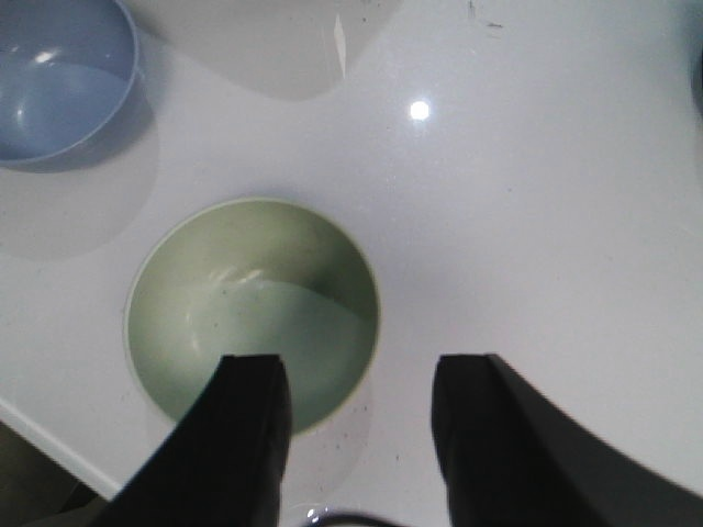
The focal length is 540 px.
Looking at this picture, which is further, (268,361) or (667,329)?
(667,329)

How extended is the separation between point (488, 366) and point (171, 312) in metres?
0.236

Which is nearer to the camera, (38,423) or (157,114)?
(38,423)

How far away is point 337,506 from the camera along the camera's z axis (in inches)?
12.05

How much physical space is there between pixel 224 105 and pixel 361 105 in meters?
0.096

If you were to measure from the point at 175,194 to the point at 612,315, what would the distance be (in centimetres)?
28.7

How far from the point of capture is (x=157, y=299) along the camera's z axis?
0.295m

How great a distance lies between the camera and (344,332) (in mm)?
312

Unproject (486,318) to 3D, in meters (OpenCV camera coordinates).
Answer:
(0.084, 0.041, 0.330)

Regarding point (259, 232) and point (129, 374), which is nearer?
point (259, 232)

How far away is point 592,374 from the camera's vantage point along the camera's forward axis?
0.318 m

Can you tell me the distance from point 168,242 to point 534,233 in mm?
220

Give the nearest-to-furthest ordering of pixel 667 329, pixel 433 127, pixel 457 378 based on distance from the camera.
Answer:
pixel 457 378
pixel 667 329
pixel 433 127

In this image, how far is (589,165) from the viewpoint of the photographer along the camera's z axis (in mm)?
354

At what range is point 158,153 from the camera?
1.226 ft

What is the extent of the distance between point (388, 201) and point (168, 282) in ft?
0.479

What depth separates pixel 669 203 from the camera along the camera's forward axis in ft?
1.130

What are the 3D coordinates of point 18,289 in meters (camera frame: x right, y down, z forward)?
(-0.212, 0.025, 0.351)

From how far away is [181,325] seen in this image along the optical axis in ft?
1.022

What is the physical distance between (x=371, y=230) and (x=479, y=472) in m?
0.271

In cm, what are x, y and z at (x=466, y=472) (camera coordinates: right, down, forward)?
(1.8, 3.5, 8.5)

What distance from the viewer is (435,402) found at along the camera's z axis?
111 mm

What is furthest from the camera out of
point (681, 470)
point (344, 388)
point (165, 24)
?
point (165, 24)
